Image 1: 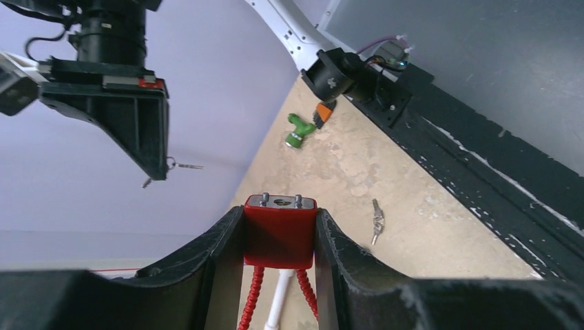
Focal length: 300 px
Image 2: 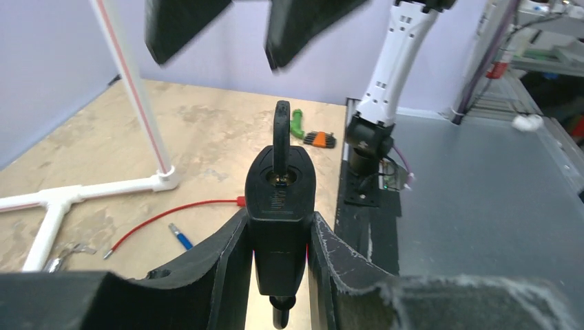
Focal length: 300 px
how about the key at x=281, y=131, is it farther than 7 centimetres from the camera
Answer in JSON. {"value": true}
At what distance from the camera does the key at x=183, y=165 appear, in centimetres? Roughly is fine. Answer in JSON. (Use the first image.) {"value_cm": 88}
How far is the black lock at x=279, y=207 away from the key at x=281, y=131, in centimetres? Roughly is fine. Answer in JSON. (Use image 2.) {"value_cm": 3}
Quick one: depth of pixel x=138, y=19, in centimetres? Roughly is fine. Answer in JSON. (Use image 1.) {"value_cm": 29}
